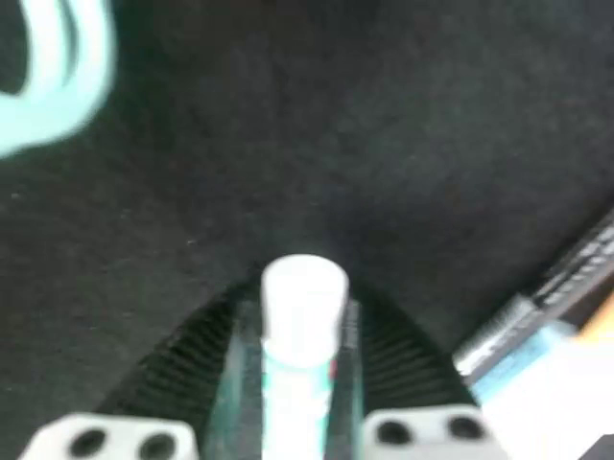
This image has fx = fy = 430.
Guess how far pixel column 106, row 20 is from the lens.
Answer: 9cm
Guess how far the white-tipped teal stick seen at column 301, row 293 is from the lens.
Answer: 11cm
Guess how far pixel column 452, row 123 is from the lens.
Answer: 9cm
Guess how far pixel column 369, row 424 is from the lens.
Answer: 8cm
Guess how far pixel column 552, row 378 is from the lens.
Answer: 13cm
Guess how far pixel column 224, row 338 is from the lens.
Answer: 10cm
